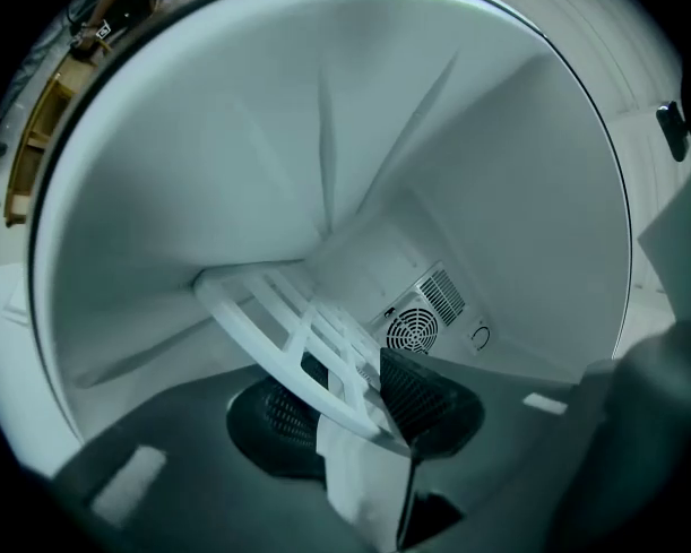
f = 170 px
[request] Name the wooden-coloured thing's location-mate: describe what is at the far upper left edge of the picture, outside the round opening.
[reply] A brown wooden object
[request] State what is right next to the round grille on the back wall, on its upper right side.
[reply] A rectangular slotted vent
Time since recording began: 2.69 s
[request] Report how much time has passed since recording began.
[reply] 2.69 s
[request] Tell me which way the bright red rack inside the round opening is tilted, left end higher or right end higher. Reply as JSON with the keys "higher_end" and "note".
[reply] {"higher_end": "left", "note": "The rack is white, not bright red."}
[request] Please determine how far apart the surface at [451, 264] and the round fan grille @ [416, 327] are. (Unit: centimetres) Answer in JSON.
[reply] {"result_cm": 10.7}
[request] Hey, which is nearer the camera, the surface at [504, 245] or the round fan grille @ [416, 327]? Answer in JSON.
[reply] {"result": "surface at [504, 245]"}
